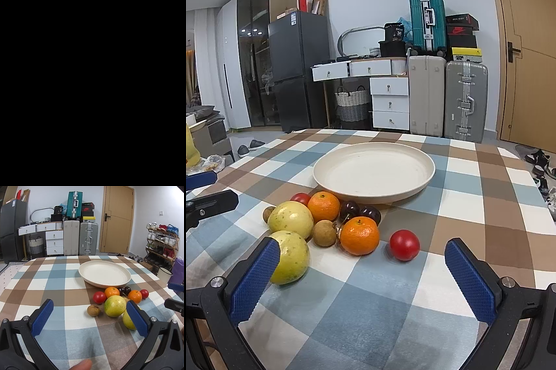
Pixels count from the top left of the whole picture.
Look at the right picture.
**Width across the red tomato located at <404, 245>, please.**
Maybe 0.036 meters.

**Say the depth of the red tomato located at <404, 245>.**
Estimated at 0.211 meters.

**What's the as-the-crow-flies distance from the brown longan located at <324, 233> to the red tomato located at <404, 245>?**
~0.095 meters

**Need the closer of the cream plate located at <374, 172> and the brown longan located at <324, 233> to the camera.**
Should be the brown longan.

